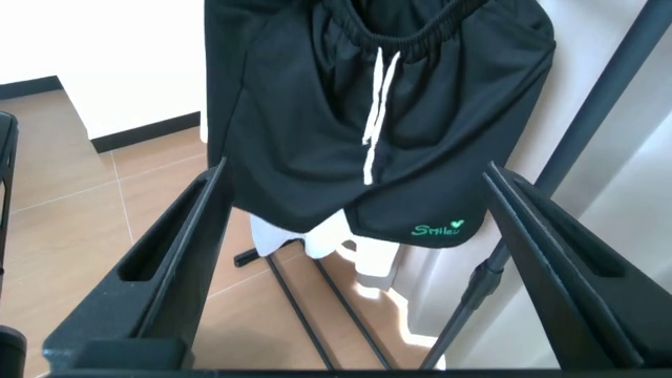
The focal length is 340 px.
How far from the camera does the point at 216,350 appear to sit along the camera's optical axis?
3.609ft

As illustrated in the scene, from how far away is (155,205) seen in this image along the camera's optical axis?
1502 mm

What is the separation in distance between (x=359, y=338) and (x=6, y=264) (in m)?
1.344

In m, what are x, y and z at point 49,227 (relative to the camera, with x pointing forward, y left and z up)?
(1.369, 1.184, -0.158)

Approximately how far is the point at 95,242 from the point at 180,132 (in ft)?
2.508

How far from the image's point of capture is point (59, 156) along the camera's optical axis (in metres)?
1.666

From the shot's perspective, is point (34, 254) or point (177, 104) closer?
point (34, 254)

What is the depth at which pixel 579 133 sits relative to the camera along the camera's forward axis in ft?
0.900

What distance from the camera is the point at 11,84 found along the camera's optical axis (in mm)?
1888

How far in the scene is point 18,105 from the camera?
6.313 feet

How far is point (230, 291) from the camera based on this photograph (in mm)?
1249

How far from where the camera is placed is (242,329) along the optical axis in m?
1.156

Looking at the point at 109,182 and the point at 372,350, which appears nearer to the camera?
the point at 372,350

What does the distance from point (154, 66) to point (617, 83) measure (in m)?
1.942

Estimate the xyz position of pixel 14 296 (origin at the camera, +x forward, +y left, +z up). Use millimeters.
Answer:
(1157, 1128, -378)

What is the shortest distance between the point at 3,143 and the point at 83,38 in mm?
1350

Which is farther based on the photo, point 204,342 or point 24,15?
point 24,15

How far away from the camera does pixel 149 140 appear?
1.820 m

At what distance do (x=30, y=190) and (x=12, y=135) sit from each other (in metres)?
1.380

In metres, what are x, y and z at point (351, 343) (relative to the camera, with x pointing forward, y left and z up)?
(1.155, -0.056, -0.534)

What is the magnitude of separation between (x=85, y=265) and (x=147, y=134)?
830mm
